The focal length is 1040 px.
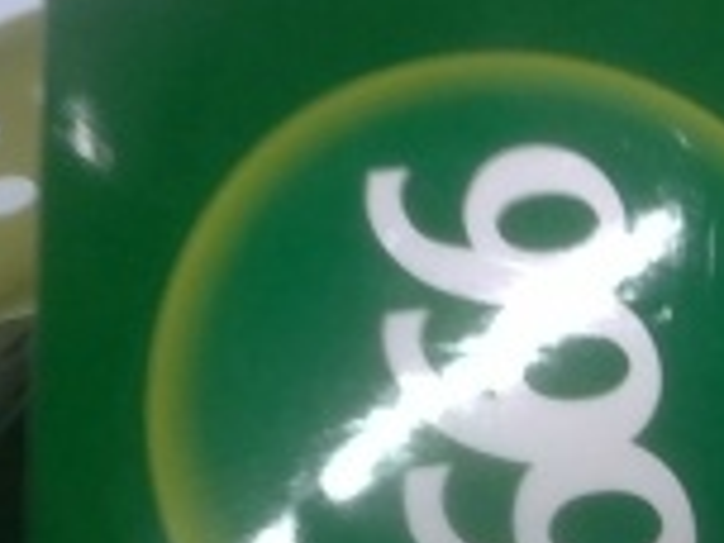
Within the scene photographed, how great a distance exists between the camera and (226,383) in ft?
0.251

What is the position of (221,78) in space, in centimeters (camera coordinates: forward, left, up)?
(8.7, 1.2, 1.6)

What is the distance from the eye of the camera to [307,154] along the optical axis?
83 mm

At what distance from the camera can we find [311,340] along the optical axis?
77mm

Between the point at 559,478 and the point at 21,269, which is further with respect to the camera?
the point at 21,269

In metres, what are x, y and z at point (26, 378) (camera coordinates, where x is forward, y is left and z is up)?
(0.085, 0.027, -0.009)

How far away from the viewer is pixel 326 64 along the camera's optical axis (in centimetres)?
8.7

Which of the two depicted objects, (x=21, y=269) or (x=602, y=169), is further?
(x=21, y=269)

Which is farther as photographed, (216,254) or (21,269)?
(21,269)

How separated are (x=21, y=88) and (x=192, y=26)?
0.057 meters

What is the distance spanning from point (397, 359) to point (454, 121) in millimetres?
21

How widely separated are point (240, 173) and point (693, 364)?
0.125ft

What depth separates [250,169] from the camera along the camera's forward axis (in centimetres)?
8.3

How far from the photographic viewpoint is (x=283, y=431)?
75 millimetres

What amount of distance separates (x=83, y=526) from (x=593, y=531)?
3.6cm

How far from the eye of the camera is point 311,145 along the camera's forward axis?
0.083 m

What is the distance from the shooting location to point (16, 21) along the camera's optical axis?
0.425 ft

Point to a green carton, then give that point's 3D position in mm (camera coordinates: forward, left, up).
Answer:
(526, 440), at (73, -12, -12)
